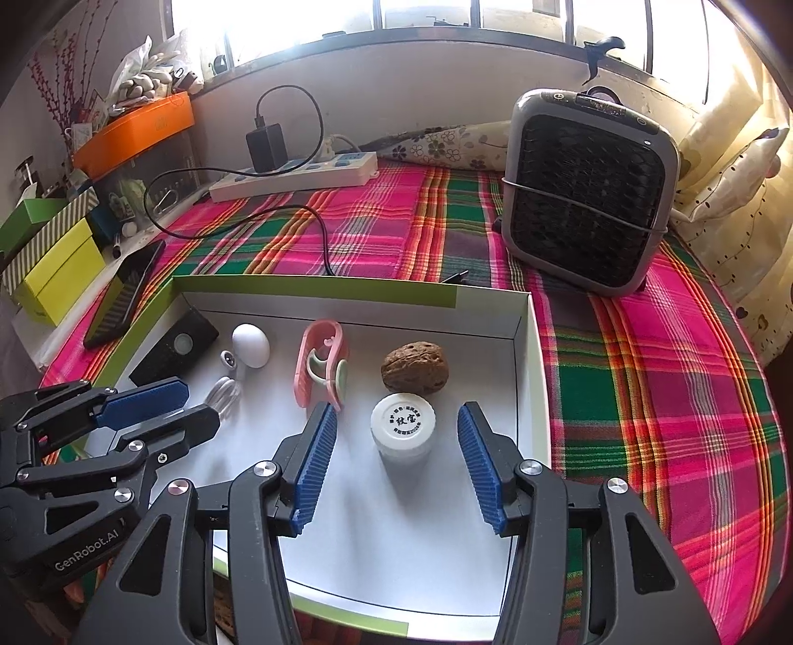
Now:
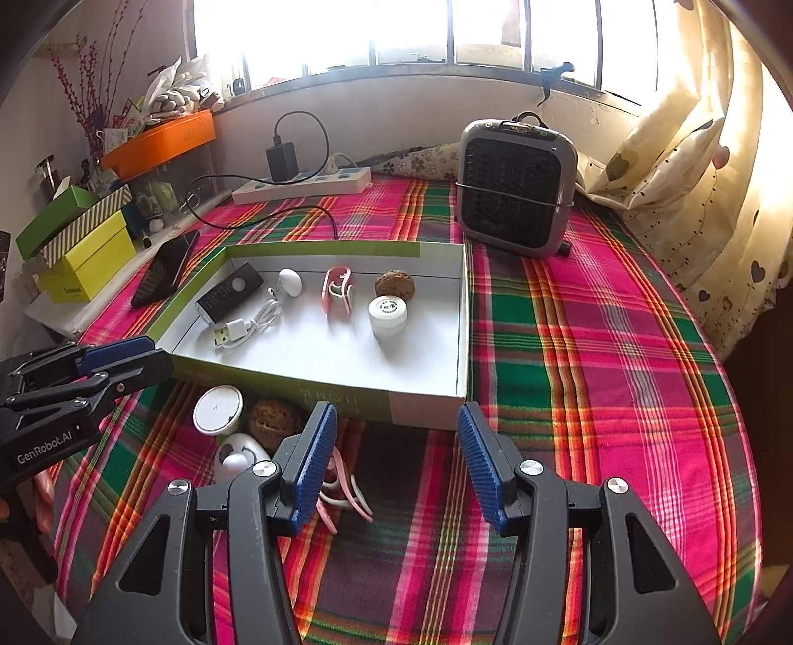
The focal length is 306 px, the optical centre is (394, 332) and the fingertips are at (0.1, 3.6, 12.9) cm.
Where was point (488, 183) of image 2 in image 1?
[554, 185]
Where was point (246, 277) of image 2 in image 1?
[194, 331]
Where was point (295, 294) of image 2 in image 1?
[259, 365]
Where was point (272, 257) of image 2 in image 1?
[234, 296]
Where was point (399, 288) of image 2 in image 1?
[423, 380]
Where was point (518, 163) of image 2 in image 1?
[600, 160]
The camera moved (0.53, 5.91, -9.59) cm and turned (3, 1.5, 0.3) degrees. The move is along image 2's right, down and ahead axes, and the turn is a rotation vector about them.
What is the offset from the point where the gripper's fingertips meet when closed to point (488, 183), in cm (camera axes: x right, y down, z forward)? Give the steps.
In image 1: (554, 185)
Lens distortion: too large to triangulate
Depth by eye ≈ 25.7 cm
Right of the camera ≈ 9.0 cm
Down from the camera ≈ -14.2 cm
From the fingertips = (right, down, depth) - fingertips = (9.0, -14.2, 25.7) - (0.1, 3.6, 12.9) = (8.9, -17.8, 12.8) cm
Between the fingers? no
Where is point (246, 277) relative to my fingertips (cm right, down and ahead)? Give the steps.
In image 1: (194, 331)
Lens distortion: too large to triangulate
Depth by eye ≈ 25.2 cm
Right of the camera ≈ -13.4 cm
Down from the camera ≈ -5.0 cm
From the fingertips = (right, down, depth) - fingertips = (-13.4, -5.0, 25.2) - (0.1, 3.6, 12.9) = (-13.5, -8.6, 12.3) cm
Between the fingers? no
